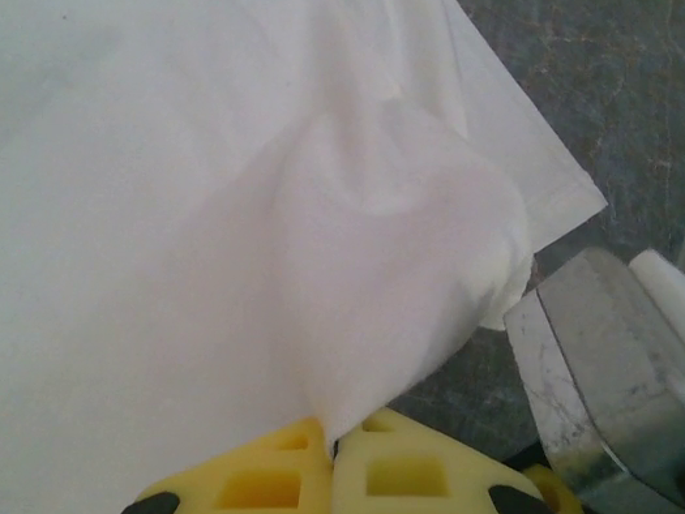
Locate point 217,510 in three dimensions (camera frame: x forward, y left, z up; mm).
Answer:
(62, 15, -30)

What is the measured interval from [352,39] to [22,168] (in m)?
0.153

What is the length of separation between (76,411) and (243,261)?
2.61 inches

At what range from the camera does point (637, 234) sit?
0.909ft

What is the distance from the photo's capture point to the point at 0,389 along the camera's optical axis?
13.1cm

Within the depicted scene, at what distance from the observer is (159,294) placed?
15.7cm

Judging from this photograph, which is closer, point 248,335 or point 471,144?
point 248,335

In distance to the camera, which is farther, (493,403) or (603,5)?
(603,5)

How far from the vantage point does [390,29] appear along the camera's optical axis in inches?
9.96

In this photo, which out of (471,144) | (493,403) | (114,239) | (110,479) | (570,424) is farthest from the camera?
(471,144)

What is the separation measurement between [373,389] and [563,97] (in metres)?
0.270

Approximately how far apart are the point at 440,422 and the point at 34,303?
5.37 inches

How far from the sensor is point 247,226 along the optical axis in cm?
17.9

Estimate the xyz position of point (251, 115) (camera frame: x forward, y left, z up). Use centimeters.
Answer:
(19.7, 3.6, 5.5)

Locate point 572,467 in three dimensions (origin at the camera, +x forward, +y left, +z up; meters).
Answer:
(0.076, -0.033, -0.031)

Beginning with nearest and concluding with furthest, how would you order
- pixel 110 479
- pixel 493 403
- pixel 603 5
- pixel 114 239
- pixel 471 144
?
pixel 110 479
pixel 114 239
pixel 493 403
pixel 471 144
pixel 603 5

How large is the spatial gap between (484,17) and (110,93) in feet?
0.717

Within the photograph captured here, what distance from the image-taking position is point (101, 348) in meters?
0.145

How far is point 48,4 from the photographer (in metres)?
0.177

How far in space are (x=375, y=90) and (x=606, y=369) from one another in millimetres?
171

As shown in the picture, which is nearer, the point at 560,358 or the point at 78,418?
the point at 560,358

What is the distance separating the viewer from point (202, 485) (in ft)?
0.217

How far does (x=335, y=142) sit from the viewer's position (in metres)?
0.196
